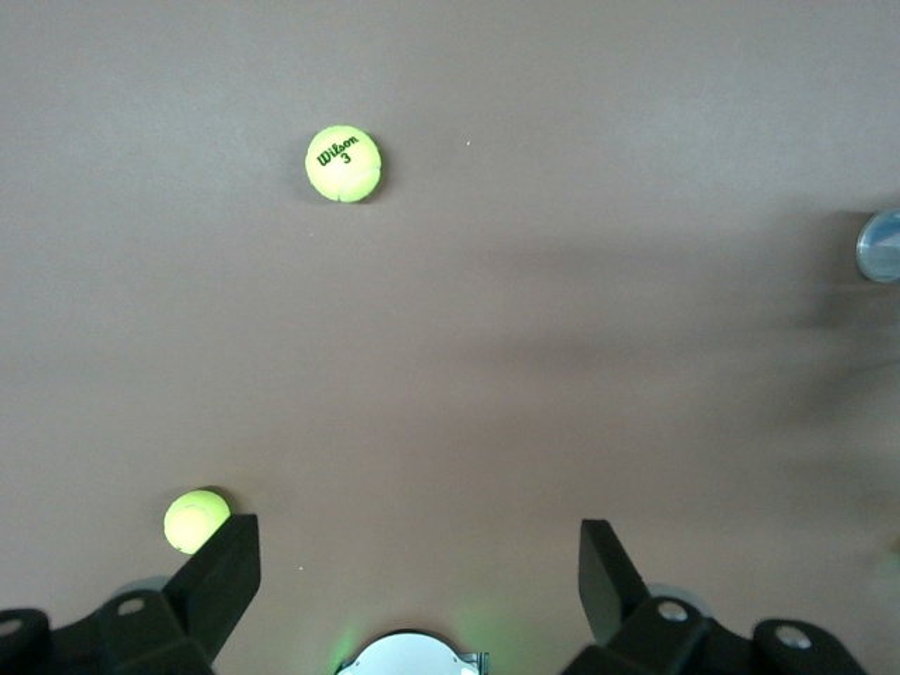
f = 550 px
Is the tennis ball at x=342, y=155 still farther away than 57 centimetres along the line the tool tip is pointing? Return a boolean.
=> False
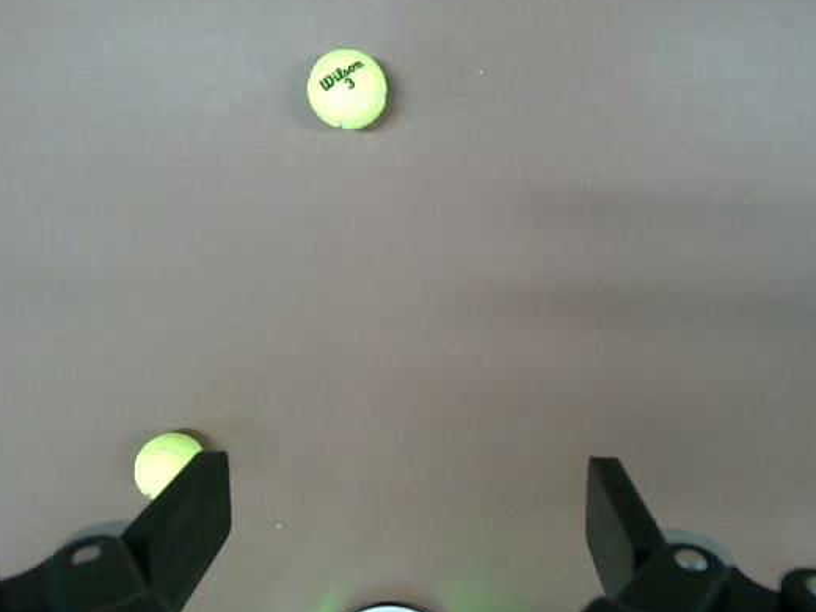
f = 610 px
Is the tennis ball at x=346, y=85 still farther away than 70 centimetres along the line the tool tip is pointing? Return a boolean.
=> False
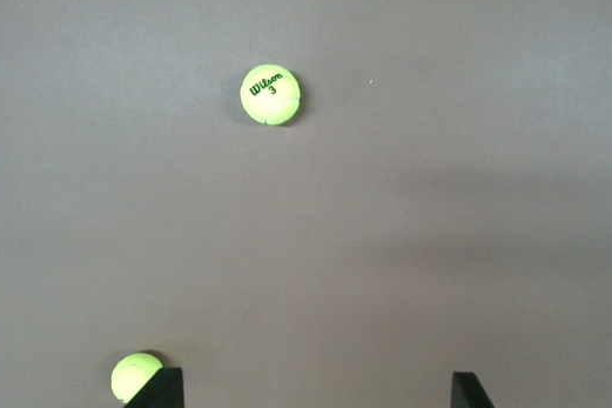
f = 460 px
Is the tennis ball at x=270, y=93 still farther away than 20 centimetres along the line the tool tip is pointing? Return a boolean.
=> True
